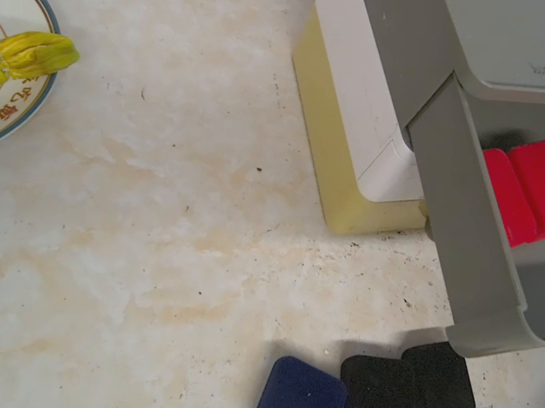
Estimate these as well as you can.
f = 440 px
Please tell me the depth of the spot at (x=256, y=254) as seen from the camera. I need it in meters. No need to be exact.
Depth: 0.38 m.

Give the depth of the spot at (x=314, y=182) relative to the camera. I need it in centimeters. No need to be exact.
I'd say 42 cm.

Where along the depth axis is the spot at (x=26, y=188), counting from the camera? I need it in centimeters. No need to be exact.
It's about 35 cm away.

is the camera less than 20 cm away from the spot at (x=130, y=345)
Nope

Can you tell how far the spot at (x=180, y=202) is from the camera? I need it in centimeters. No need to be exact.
Around 38 cm.

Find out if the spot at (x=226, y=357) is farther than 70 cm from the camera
Nope

